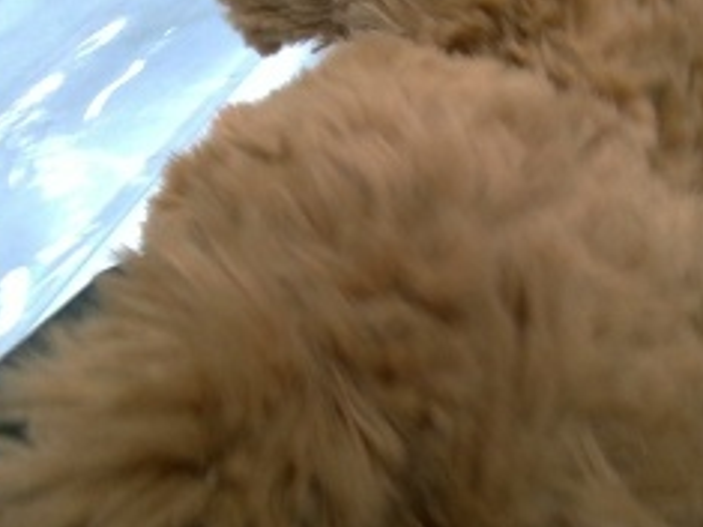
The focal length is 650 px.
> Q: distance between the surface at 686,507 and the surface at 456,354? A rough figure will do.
3 cm
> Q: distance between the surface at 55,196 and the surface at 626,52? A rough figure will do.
24 cm
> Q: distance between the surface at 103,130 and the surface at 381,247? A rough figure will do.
25 cm
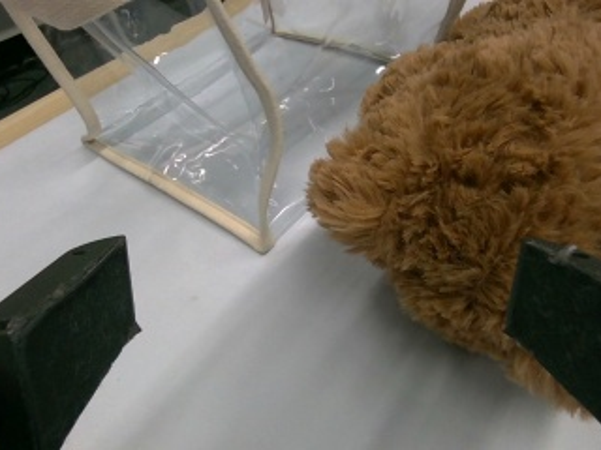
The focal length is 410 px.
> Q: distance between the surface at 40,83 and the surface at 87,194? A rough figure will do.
220 cm
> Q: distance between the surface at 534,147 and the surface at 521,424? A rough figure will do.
13 cm
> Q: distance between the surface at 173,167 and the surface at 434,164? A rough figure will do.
23 cm
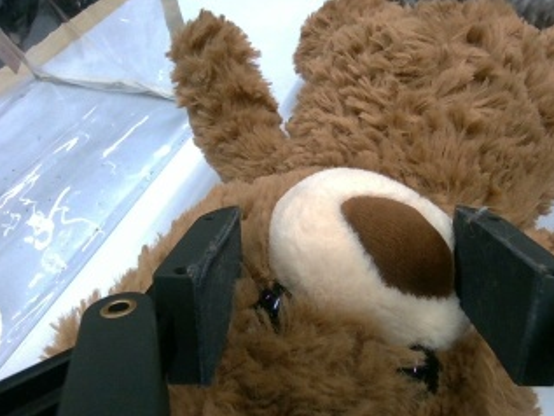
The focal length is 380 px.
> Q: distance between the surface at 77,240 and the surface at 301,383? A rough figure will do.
22 cm
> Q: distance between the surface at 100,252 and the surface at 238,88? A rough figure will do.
15 cm
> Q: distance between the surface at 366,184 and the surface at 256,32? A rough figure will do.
34 cm
